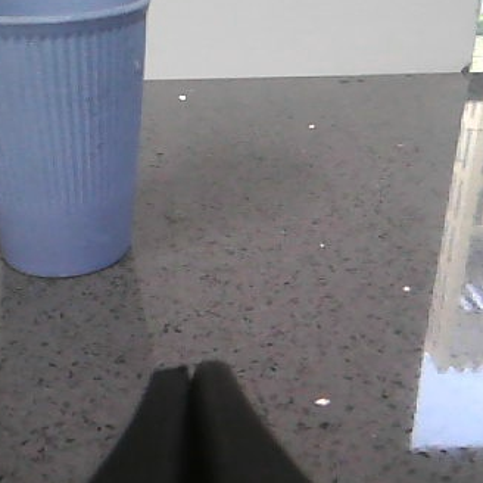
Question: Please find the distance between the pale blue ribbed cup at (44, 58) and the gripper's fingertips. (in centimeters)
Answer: ~16.3 cm

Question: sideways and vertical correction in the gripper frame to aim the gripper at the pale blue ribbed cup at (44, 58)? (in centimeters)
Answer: left 4.9 cm and up 3.7 cm

